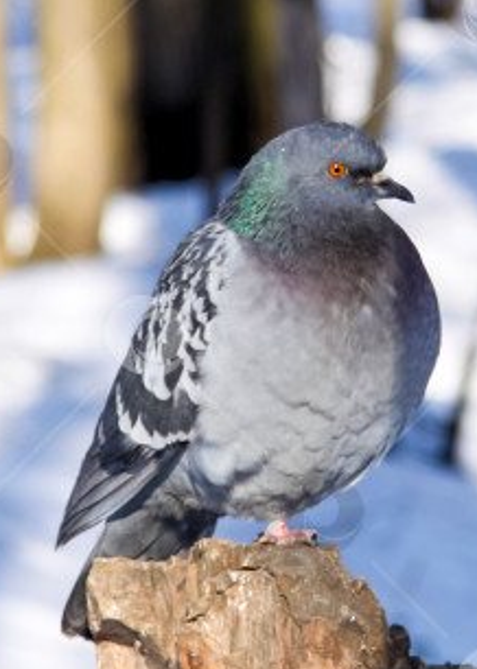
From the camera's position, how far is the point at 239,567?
2767mm

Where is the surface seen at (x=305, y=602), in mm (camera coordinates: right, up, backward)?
(99, -394, -2657)

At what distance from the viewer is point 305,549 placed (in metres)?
2.78

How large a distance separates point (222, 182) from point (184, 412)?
7.90 m

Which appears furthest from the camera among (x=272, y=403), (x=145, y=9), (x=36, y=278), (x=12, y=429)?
(x=145, y=9)

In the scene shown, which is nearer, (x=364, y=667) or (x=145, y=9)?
(x=364, y=667)

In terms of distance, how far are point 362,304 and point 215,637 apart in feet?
2.45

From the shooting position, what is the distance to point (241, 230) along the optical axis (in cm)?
324

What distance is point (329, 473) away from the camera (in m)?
3.34

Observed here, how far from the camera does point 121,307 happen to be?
900 centimetres

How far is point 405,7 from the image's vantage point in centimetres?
2256

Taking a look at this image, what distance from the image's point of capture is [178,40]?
11.4 meters

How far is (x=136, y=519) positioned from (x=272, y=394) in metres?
0.56

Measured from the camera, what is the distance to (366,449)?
10.9ft

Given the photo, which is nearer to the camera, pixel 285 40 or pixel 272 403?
pixel 272 403

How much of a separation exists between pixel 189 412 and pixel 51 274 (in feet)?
21.1

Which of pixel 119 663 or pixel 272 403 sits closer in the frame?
pixel 119 663

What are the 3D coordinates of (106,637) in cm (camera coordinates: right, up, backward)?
(-19, -44, -265)

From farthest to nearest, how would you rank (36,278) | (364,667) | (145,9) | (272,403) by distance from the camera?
(145,9) → (36,278) → (272,403) → (364,667)

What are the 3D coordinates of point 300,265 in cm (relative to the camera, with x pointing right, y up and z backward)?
(11, 12, -315)

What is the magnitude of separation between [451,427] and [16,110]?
9.43m

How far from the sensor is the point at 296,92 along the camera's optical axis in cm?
815

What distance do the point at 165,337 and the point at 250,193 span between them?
1.06ft
